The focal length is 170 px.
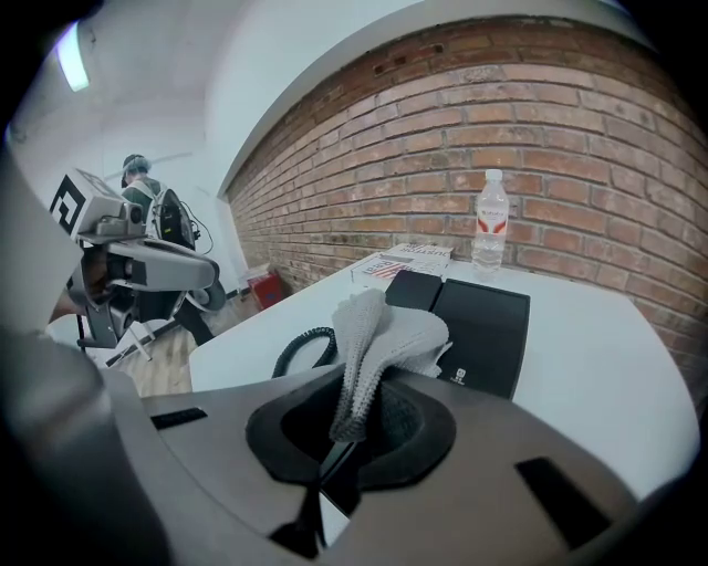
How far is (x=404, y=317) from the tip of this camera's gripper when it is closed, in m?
0.049

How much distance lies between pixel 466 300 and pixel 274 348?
0.248m

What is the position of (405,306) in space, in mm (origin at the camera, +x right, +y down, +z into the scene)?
(43, 21, 139)

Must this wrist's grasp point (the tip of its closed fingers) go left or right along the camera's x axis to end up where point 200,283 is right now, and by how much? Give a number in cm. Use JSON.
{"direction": "left", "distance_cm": 13.0}

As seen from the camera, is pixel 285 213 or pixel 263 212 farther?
pixel 263 212

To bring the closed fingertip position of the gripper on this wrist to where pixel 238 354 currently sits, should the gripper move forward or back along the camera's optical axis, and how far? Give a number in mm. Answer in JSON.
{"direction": "forward", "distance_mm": 110}

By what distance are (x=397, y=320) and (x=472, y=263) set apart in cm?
33.8

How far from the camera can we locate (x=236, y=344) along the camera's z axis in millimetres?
237

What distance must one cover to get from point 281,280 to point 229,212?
1.545 m

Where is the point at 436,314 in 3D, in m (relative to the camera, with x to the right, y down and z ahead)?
(0.063, 0.025, 0.121)

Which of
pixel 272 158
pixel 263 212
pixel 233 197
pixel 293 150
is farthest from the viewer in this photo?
pixel 233 197

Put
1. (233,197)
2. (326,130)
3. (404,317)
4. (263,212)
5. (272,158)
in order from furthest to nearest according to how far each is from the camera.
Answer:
(233,197) → (263,212) → (272,158) → (326,130) → (404,317)

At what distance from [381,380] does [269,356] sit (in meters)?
0.200

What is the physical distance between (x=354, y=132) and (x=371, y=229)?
0.355 meters

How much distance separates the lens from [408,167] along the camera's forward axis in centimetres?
41.7

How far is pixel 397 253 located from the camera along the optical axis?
43.9 centimetres

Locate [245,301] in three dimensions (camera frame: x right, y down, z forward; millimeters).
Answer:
(-1540, 272, 2088)

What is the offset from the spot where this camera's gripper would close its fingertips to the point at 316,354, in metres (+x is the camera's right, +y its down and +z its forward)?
(-0.043, 0.042, 0.100)

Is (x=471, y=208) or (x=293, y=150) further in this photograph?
(x=293, y=150)

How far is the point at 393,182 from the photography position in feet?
1.532

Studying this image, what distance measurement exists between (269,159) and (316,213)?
57.7cm

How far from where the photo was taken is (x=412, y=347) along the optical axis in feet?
0.298

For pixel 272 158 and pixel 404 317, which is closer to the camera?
pixel 404 317

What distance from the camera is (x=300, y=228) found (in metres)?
0.896

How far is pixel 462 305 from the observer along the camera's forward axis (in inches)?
4.57

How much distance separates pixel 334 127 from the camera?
0.498 m

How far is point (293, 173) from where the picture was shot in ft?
2.451
